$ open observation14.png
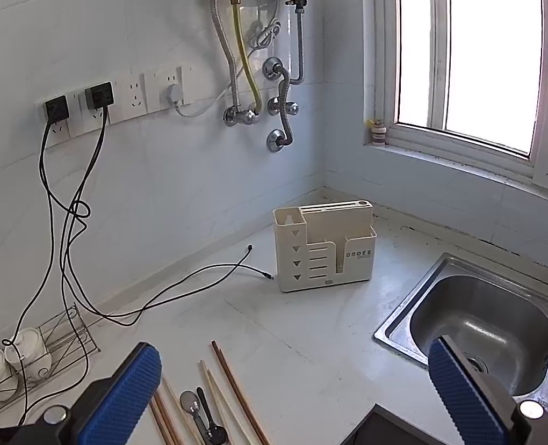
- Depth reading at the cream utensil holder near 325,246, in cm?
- Approximately 66.5 centimeters
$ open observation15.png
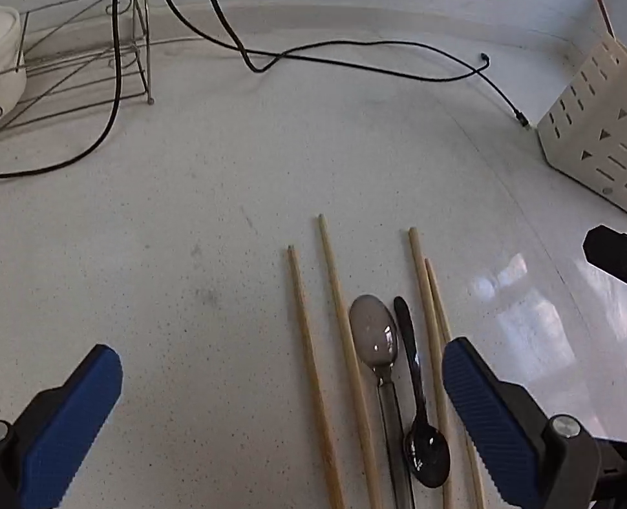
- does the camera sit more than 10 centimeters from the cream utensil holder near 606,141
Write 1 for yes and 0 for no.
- 1
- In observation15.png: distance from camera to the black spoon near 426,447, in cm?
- Approximately 21.1 centimeters
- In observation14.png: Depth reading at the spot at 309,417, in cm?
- Approximately 44.1 centimeters
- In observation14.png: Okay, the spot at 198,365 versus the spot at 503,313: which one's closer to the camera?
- The spot at 198,365
